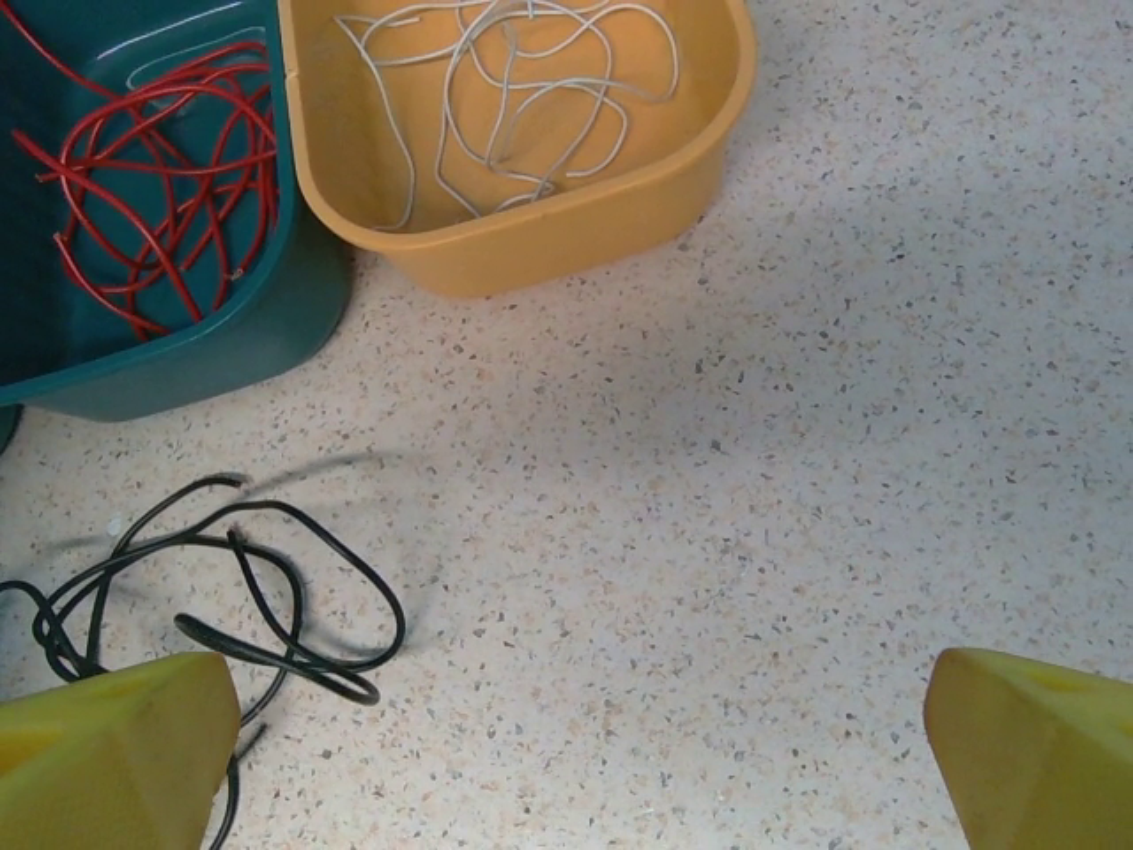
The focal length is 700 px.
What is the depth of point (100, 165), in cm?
34.2
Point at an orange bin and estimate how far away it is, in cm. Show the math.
Position in the image: (531, 231)
Endpoints: (296, 147), (724, 147)
Span in the image = 724 - 296 = 428 px
Actual span ~ 14.9 cm
Distance = focal length * actual span / span in the image = 700 * 14.9 / 428 = 24.4 cm
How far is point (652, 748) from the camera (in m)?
0.231
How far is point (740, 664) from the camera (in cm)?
23.3
